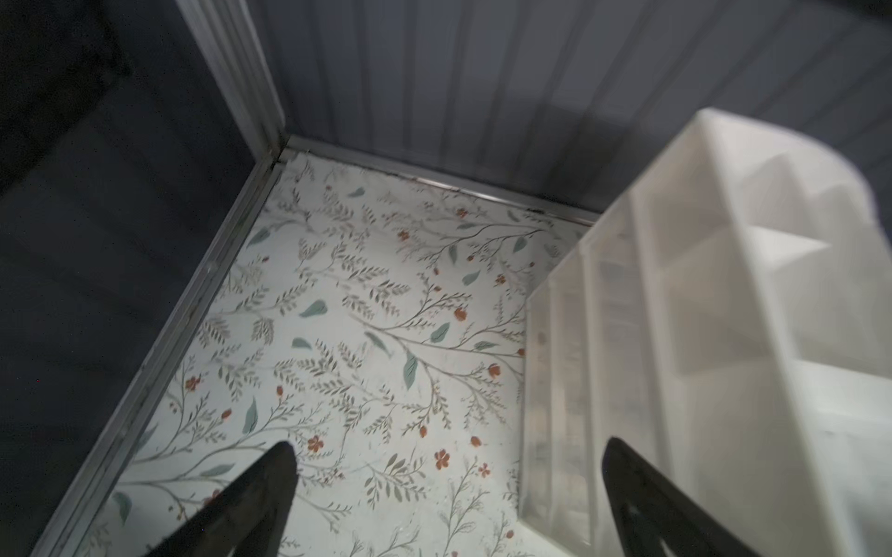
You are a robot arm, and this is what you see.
To be level with the organizer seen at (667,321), the gripper must still advance 3.4 inches.
To bring the tool in line with the organizer, nudge it right.
